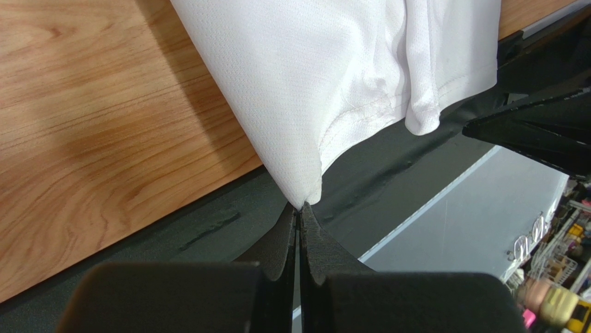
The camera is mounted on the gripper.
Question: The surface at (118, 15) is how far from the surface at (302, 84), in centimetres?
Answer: 7.6

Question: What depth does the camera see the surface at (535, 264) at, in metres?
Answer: 3.717

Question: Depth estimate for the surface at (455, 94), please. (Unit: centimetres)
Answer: 22.5

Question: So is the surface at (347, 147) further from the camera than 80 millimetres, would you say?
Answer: yes

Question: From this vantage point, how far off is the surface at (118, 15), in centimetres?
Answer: 10.2

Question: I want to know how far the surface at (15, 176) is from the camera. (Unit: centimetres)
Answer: 10.1

